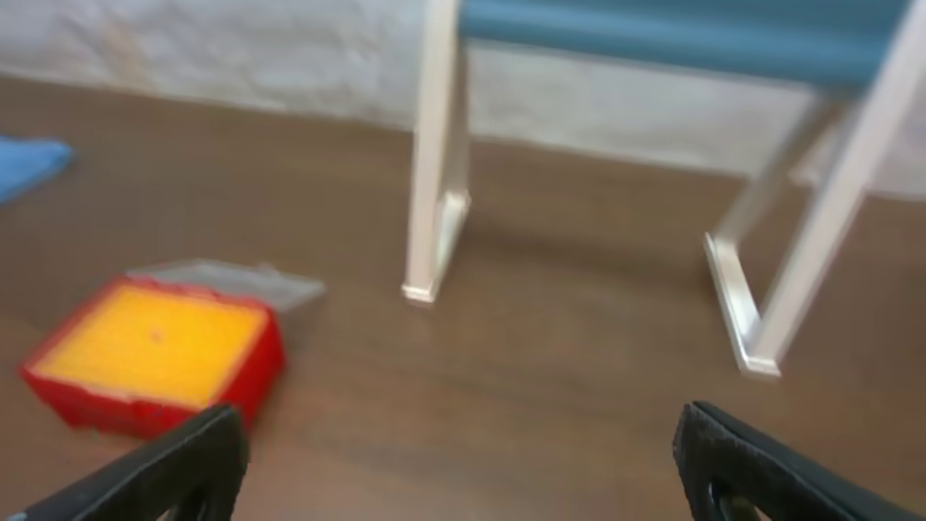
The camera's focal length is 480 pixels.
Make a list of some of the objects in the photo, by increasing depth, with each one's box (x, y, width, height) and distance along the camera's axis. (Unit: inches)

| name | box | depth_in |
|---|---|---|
| blue cloth | [460, 0, 449, 91] | 11.0 |
| red and yellow box | [22, 278, 263, 159] | 11.5 |
| clear plastic piece | [127, 259, 200, 54] | 16.2 |

